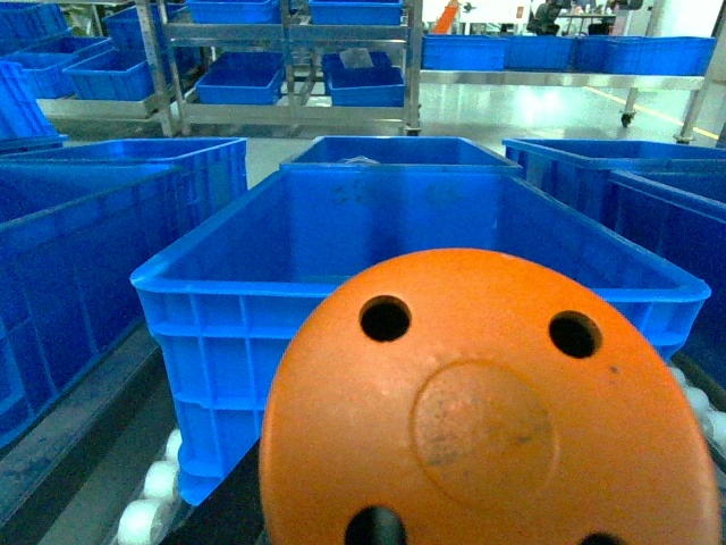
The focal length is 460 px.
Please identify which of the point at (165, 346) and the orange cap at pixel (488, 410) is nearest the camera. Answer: orange cap at pixel (488, 410)
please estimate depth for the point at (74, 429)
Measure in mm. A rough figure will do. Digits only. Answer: 344
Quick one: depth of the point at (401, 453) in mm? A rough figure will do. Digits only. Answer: 64
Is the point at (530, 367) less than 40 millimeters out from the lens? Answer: no
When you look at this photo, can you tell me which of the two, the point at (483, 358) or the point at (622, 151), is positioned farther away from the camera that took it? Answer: point at (622, 151)
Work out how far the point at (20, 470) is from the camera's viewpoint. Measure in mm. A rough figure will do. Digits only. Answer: 306
